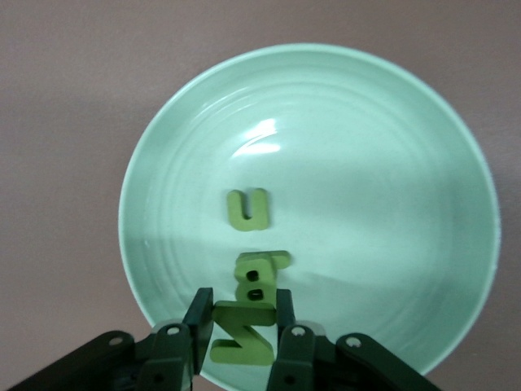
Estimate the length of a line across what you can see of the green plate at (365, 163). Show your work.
Actual size ~ 19.2 cm
Edges: (129, 165), (500, 232)
Apparent size = sqrt((500 - 129)**2 + (232 - 165)**2) = 377 px
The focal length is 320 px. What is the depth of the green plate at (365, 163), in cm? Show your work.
Distance from the camera = focal length * actual size / apparent size = 320 * 19.2 / 377 = 16.3 cm
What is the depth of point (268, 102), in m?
0.17
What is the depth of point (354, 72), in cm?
15.5
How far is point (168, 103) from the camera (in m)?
0.16
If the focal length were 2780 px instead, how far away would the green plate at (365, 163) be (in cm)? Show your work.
Distance from the camera = focal length * actual size / apparent size = 2780 * 19.2 / 377 = 141.6 cm
